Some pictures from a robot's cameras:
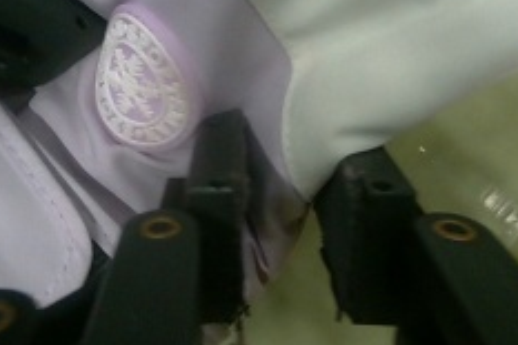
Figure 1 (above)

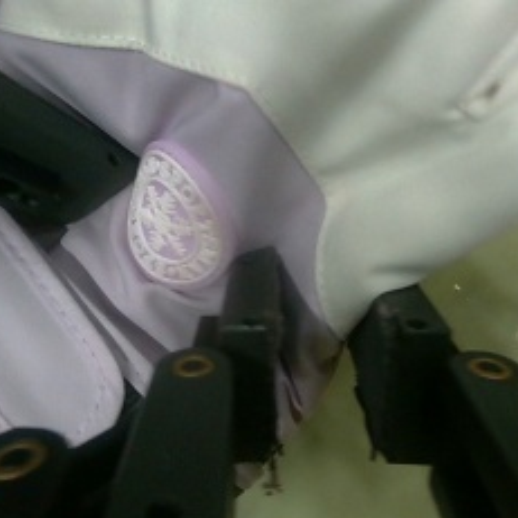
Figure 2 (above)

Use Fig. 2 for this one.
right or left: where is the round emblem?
left
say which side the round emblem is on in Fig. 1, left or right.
left
